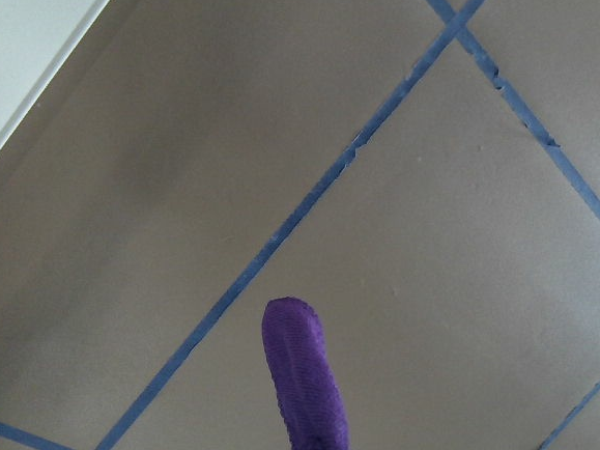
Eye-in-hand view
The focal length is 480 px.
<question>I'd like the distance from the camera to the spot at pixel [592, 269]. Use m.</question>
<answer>0.439 m.</answer>
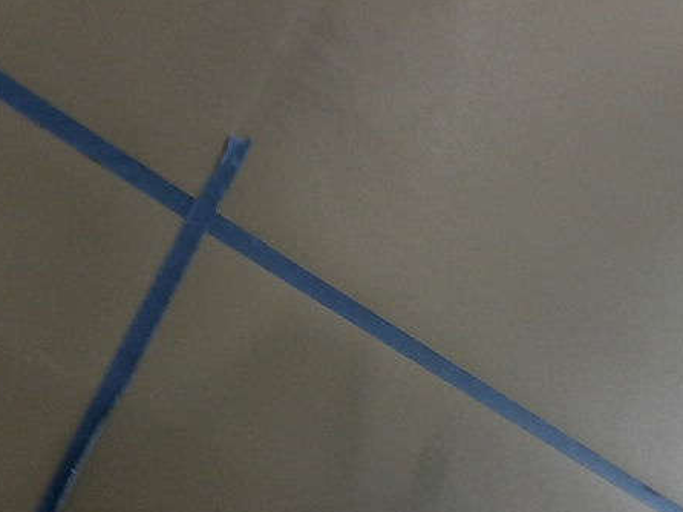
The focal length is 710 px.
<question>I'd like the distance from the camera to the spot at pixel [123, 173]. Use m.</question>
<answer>0.288 m.</answer>
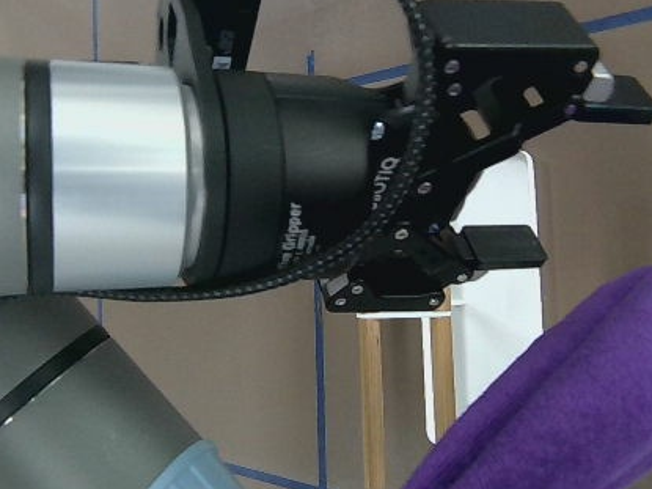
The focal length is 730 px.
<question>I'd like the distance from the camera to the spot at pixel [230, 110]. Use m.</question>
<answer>0.232 m.</answer>
